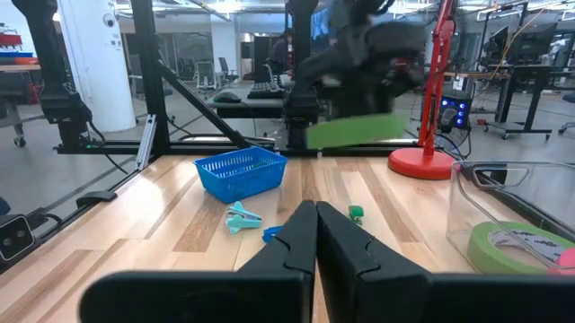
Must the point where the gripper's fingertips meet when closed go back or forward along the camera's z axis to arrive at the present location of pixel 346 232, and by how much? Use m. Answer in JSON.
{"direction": "back", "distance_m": 0.031}

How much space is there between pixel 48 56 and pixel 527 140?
455.5 centimetres

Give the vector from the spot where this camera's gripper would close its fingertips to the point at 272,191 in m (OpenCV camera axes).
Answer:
(-0.044, 0.034, 0.452)

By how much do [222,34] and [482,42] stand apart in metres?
3.451

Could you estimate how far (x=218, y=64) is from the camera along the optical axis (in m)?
4.218

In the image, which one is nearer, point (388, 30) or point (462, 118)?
point (388, 30)

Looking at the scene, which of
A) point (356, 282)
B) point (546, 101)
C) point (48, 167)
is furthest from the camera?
point (546, 101)

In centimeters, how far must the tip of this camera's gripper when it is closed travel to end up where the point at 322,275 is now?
2.5

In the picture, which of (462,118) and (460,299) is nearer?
(460,299)

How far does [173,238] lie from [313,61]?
308mm

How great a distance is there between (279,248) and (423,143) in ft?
2.243

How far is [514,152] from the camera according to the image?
317.6 cm

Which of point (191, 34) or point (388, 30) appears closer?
point (388, 30)

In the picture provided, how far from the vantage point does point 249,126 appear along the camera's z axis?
1185 millimetres

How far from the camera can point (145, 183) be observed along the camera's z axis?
23.44 inches

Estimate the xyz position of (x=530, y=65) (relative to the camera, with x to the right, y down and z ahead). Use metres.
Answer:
(2.909, -1.201, 3.501)

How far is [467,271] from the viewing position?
351mm

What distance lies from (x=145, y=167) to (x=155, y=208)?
221mm

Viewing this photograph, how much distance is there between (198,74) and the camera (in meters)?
4.236

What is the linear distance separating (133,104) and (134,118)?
1.009 feet

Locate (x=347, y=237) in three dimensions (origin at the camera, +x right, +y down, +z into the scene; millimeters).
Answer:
(15, 19, 75)

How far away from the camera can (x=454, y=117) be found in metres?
3.570

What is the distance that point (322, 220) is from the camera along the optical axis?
0.290 feet

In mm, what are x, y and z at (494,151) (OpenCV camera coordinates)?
(2266, -144, 3209)

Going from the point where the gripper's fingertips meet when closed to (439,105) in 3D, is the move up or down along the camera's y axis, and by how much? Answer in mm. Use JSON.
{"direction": "up", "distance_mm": 145}

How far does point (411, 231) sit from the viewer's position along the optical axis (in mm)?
432

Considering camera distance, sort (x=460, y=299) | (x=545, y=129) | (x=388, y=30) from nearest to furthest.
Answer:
(x=460, y=299) < (x=388, y=30) < (x=545, y=129)
